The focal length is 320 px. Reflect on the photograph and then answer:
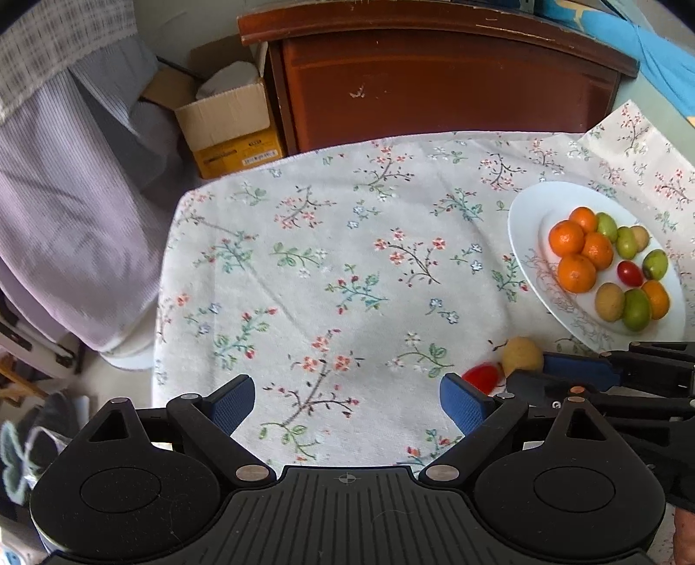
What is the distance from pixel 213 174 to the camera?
444mm

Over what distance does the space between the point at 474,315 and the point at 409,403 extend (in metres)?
0.077

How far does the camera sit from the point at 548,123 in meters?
0.320

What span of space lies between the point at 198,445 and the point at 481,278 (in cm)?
21.4

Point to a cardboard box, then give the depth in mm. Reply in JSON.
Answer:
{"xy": [226, 126], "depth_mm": 375}

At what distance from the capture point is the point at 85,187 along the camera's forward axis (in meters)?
0.289

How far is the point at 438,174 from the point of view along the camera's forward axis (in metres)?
0.296

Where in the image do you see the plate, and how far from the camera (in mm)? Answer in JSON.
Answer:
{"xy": [524, 226], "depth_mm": 241}

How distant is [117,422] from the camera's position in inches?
3.02

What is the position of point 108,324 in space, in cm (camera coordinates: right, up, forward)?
(-38.0, -3.9, 41.1)

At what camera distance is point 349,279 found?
237 millimetres

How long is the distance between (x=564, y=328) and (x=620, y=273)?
9.0 cm

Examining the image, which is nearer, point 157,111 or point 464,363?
point 464,363

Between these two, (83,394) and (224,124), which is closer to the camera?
(224,124)

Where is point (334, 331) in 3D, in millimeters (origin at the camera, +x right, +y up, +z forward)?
(-10, -21, 214)

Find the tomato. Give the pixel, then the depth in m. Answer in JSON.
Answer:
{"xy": [481, 377], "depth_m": 0.175}

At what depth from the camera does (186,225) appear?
27.8 centimetres

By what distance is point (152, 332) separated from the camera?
1.639ft

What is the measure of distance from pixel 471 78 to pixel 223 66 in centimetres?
52.3

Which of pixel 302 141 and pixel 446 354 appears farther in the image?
pixel 302 141

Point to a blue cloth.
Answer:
[643, 48]

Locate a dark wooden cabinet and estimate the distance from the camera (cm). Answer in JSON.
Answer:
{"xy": [435, 87], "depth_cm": 27.3}

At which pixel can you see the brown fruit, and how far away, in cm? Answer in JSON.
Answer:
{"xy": [521, 355], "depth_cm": 17.1}
